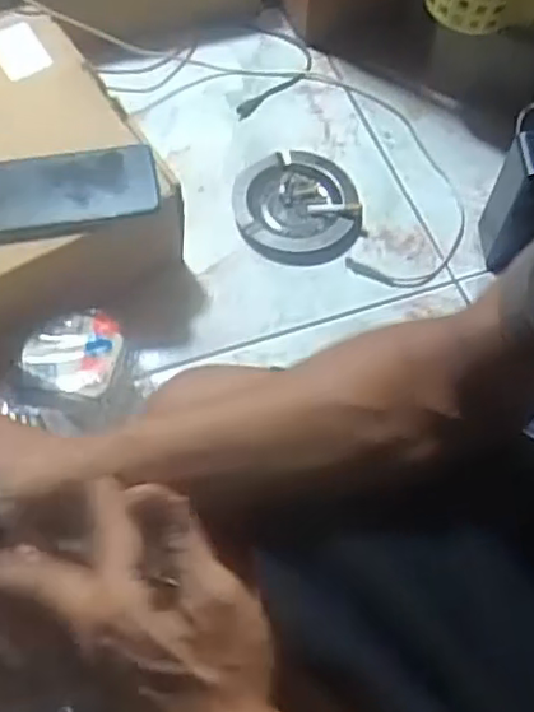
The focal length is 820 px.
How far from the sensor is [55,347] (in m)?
0.65

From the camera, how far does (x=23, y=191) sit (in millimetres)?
650

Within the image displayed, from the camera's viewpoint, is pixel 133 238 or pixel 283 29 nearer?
pixel 133 238

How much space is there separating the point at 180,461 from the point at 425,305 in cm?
35.1

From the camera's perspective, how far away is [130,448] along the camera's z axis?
1.568 feet

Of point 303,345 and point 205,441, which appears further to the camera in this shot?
point 303,345

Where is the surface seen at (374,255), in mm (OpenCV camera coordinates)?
(101, -94, 767)

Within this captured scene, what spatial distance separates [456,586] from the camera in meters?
0.51

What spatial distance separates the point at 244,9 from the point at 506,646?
70.9 cm

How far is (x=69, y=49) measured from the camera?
0.74m

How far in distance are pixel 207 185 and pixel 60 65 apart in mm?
170

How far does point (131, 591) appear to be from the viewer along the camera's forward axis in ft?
1.26

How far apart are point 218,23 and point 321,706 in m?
0.71

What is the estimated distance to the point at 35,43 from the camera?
0.73m

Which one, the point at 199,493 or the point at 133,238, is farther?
the point at 133,238

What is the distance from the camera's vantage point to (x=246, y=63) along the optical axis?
2.918 ft

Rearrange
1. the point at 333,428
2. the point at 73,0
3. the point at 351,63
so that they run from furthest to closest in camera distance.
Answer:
the point at 351,63, the point at 73,0, the point at 333,428

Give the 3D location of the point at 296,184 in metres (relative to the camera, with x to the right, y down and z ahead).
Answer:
(0.028, -0.167, 0.794)

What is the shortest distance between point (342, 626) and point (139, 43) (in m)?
0.63

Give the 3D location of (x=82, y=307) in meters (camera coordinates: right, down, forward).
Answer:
(-0.157, -0.041, 0.693)

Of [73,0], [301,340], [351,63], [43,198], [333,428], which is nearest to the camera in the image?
[333,428]

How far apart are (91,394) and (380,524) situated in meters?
0.25

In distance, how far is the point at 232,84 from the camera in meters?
0.86
